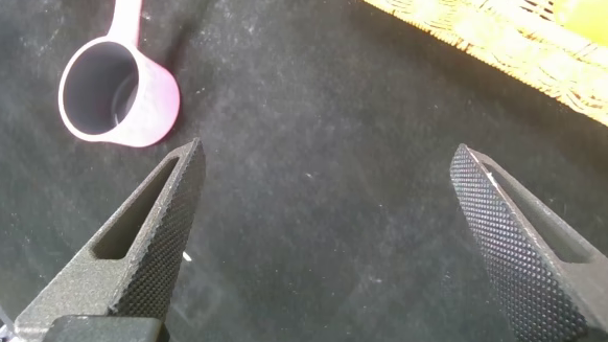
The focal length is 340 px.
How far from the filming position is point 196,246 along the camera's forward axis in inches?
11.80

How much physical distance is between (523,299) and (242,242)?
9.05 inches

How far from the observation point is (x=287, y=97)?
11.25 inches

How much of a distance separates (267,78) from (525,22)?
0.615ft

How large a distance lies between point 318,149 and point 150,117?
14.2 cm

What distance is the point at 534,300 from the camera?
0.082m

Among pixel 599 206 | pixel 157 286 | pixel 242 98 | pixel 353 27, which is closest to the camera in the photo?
pixel 157 286

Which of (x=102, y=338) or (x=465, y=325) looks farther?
(x=465, y=325)

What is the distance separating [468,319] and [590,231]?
0.096 meters

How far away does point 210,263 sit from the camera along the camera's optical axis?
29.4 centimetres

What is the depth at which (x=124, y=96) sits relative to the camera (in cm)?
33.7

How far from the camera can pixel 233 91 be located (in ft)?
0.990

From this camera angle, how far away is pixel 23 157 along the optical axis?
36.9cm

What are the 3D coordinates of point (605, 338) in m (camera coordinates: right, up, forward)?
(0.058, -0.032, 0.065)

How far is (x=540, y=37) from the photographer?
6.96 inches

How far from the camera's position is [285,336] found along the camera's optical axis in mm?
270

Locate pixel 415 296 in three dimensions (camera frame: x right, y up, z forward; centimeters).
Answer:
(8.0, -9.0, 24.4)

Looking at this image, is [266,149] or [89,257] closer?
[89,257]

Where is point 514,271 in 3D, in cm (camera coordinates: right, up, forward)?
(5.6, -2.7, 9.0)

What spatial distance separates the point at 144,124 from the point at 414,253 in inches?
9.37

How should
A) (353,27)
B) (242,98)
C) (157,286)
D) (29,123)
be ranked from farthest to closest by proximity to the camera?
(29,123)
(242,98)
(353,27)
(157,286)

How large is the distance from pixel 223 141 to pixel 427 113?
0.171 meters

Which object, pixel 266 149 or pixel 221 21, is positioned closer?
pixel 266 149
